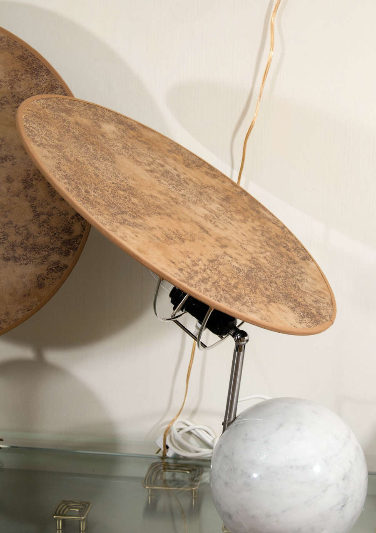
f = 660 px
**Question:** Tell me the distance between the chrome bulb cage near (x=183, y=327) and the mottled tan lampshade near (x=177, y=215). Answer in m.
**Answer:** Around 0.136 m.

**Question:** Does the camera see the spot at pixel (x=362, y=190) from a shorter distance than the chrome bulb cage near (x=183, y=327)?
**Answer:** No.

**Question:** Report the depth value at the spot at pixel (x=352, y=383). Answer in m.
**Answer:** Around 0.925 m.

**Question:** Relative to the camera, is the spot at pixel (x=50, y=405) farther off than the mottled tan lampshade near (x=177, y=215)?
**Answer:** Yes.

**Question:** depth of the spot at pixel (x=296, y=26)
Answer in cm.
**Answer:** Around 87.8 cm.

